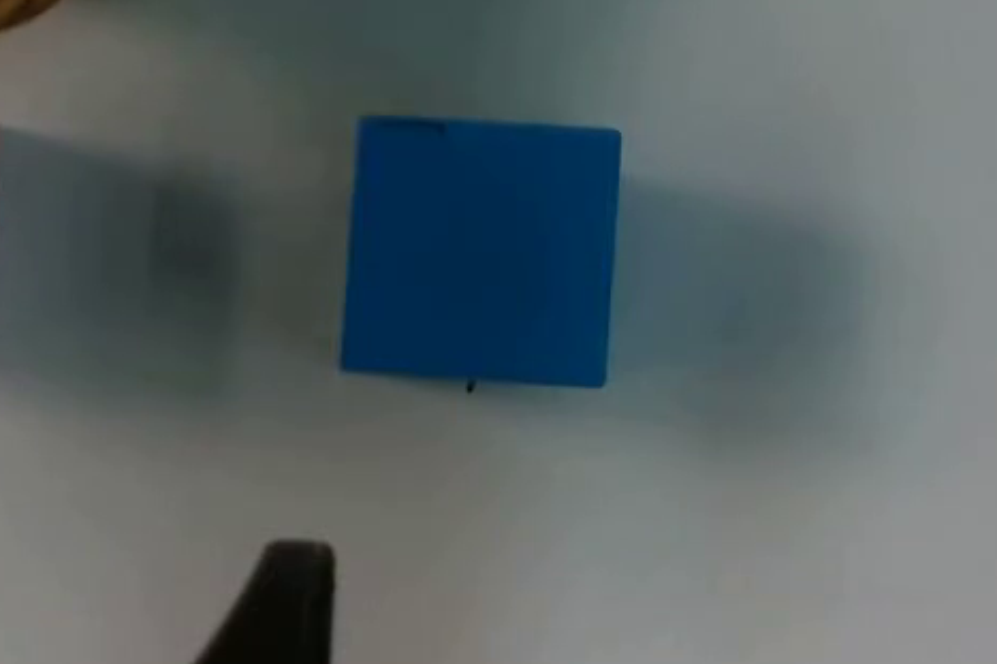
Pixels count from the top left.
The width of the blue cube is 1.9 in.
